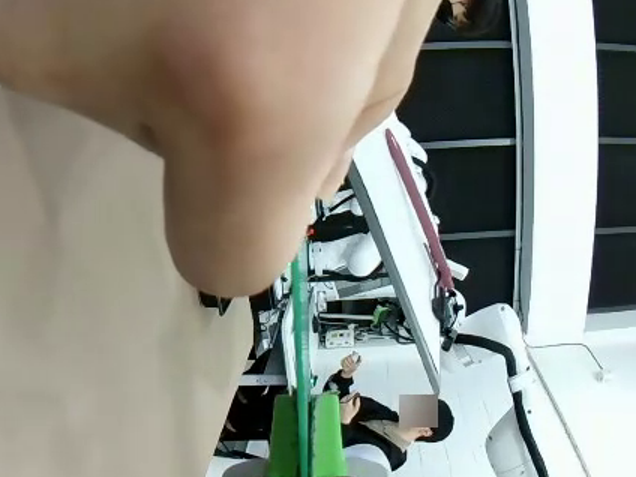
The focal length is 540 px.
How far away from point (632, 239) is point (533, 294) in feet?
3.885

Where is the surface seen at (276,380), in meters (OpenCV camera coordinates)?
(-0.163, 0.559, 2.096)

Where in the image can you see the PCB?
[300,323]

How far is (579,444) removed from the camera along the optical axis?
3442 millimetres

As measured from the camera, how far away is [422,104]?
4.506m

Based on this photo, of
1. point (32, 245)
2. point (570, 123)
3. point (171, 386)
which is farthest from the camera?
point (570, 123)

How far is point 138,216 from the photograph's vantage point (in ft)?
1.814

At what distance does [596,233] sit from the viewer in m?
4.650

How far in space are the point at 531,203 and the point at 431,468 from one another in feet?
7.780

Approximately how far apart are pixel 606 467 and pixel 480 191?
2579 mm

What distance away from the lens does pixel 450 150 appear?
462.1cm

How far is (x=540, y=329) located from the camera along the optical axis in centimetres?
478.0

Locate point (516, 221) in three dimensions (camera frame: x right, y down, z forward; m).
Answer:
(1.812, -0.176, 4.747)

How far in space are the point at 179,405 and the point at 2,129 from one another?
40.0 centimetres

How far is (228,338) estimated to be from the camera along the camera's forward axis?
33.42 inches

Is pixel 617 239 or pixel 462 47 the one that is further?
pixel 617 239

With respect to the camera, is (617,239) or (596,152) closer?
(596,152)

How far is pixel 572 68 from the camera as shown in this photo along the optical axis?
4.022 m
